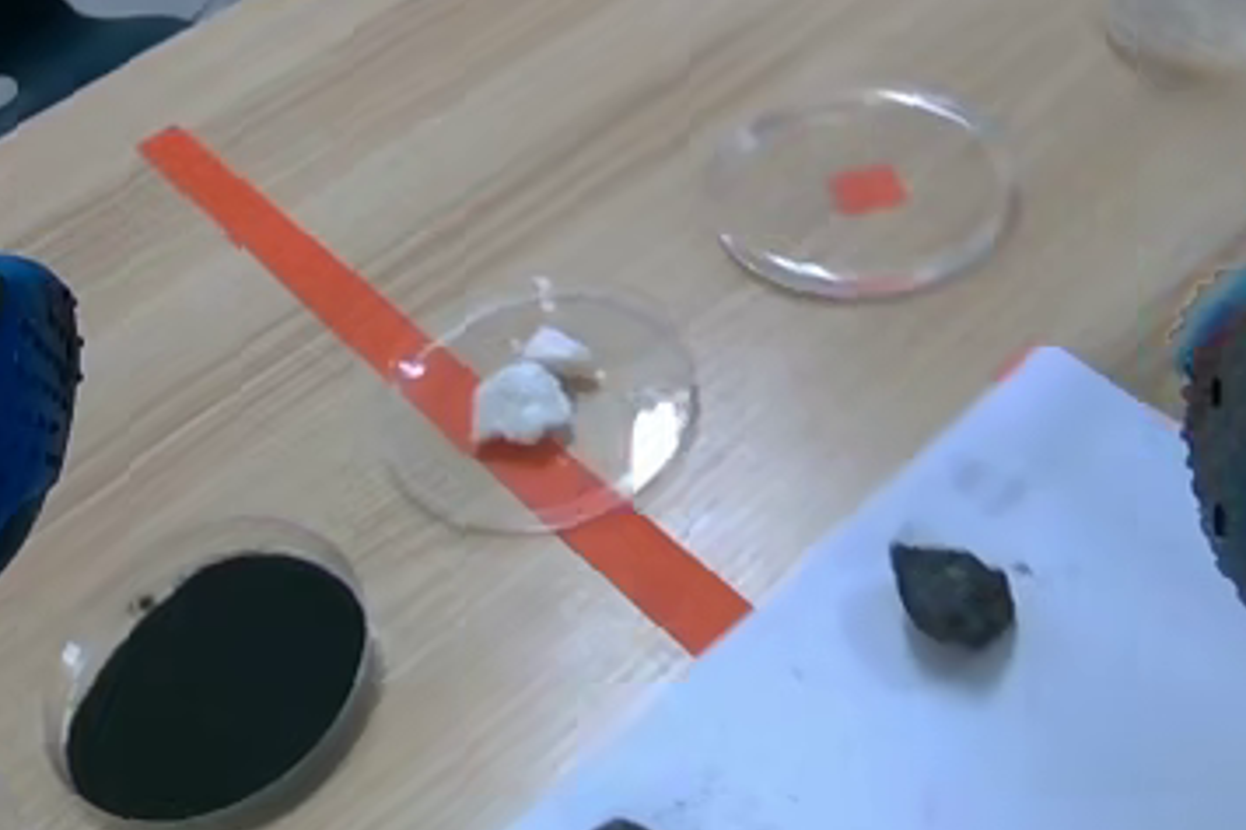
Prompt: Measure the width of the black powder dish from the image.
A. 8.2 cm B. 13.8 cm C. 2.9 cm D. 4.9 cm
Response: A.

Prompt: Distance of the black powder dish from the lens?
A. 53.4 cm B. 22.5 cm C. 14.6 cm D. 34.7 cm
Response: D.

